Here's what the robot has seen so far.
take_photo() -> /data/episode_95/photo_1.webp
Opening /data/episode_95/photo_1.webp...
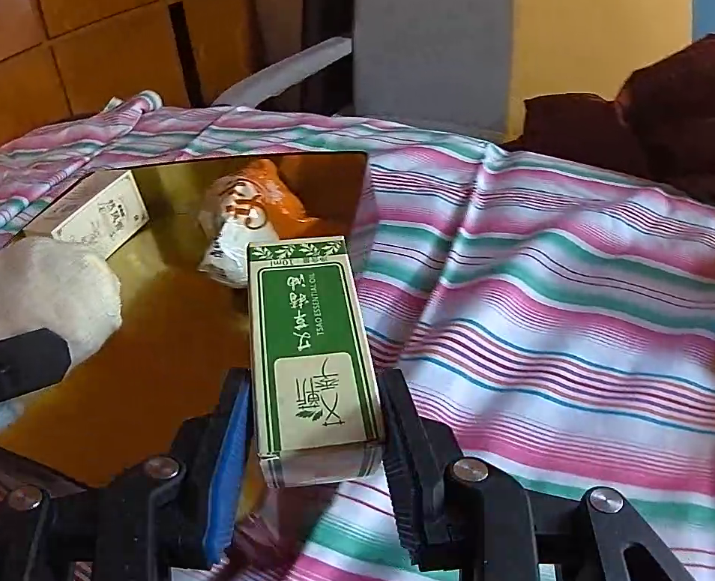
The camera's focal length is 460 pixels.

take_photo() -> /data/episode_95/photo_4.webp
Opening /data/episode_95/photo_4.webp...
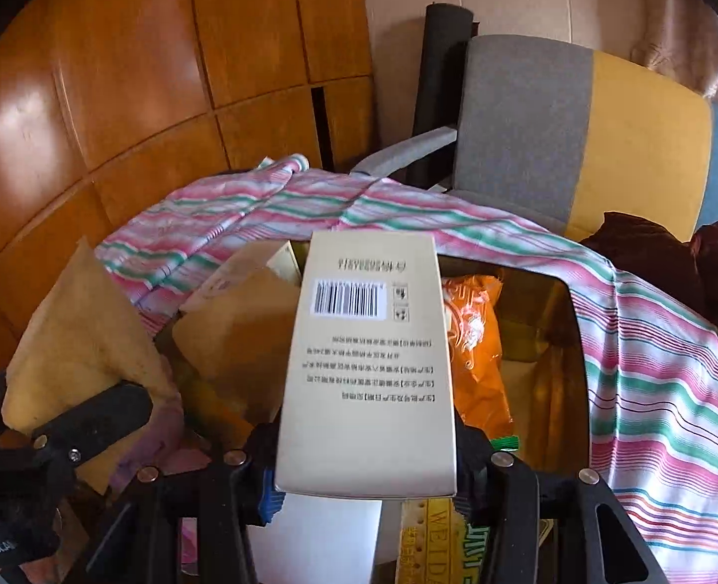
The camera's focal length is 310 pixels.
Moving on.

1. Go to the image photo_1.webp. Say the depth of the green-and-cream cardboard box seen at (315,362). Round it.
It's roughly 11 cm from the lens.
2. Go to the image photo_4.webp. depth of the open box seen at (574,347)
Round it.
It's 15 cm away.
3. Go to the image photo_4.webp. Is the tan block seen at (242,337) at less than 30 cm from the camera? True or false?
True.
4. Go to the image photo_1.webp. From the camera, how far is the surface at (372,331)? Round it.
Maybe 27 cm.
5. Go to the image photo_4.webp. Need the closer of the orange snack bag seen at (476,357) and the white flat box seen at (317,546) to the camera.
The white flat box is nearer the lens.
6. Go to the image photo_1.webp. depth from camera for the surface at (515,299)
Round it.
I'd say 27 cm.
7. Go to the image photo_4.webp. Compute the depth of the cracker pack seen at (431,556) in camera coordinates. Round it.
Depth: 8 cm.
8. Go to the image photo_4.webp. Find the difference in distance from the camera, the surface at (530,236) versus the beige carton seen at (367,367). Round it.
Close to 22 cm.
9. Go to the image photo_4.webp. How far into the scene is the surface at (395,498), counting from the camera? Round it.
Its depth is about 7 cm.
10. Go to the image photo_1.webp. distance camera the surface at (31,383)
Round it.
Around 12 cm.
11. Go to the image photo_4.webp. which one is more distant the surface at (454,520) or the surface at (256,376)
That would be the surface at (256,376).
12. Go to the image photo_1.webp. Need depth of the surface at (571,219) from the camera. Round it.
It's 32 cm away.
